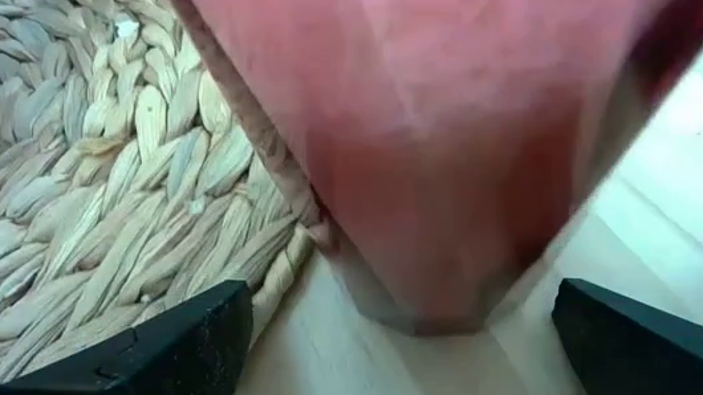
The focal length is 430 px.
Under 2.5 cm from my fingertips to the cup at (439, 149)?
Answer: no
